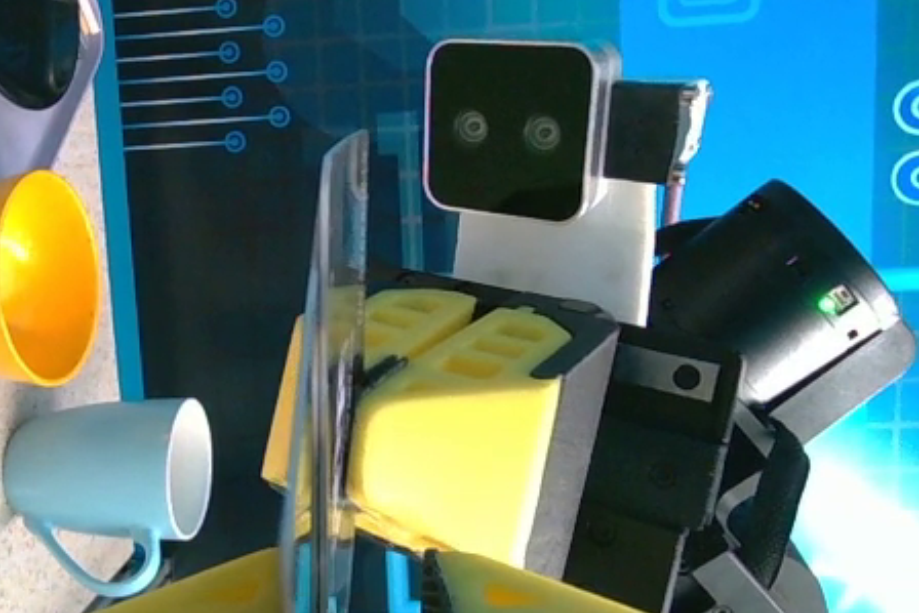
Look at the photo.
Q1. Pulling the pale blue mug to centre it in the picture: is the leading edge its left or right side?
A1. Right

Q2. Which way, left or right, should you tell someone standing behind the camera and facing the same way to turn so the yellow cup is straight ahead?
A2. Left

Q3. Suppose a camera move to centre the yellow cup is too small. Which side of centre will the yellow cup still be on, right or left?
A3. Left

